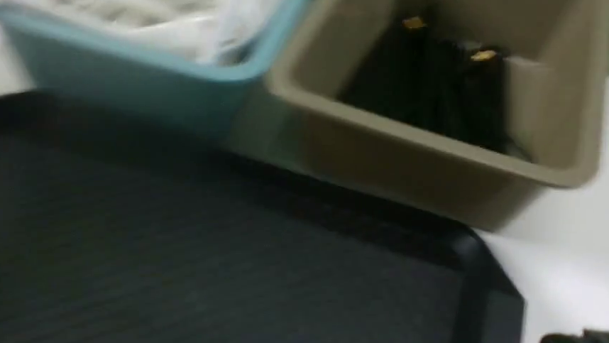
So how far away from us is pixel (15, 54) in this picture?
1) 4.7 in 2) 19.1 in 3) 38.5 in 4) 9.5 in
2
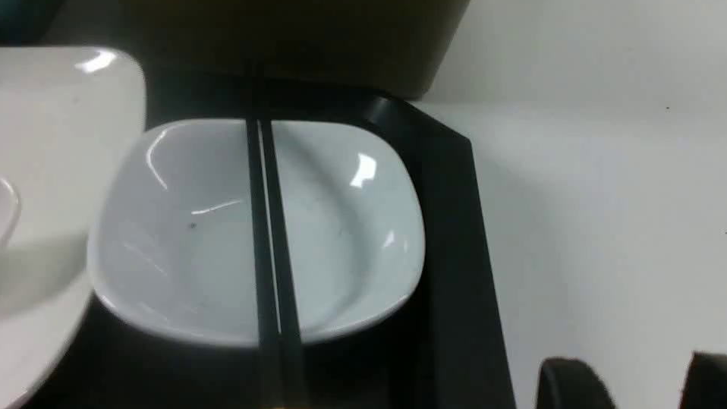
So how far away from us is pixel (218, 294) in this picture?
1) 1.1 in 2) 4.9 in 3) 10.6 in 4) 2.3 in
3
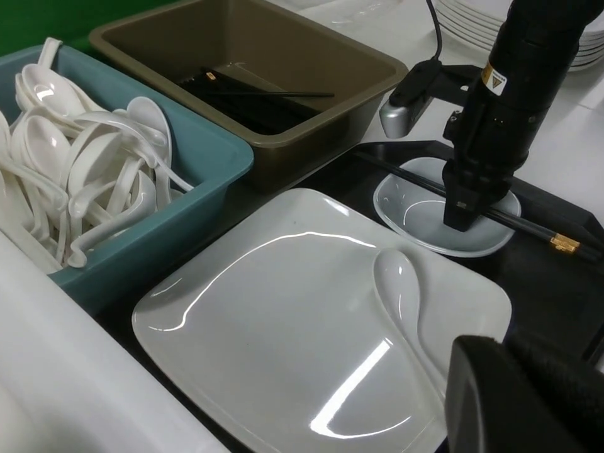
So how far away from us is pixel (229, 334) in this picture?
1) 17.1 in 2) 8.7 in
1
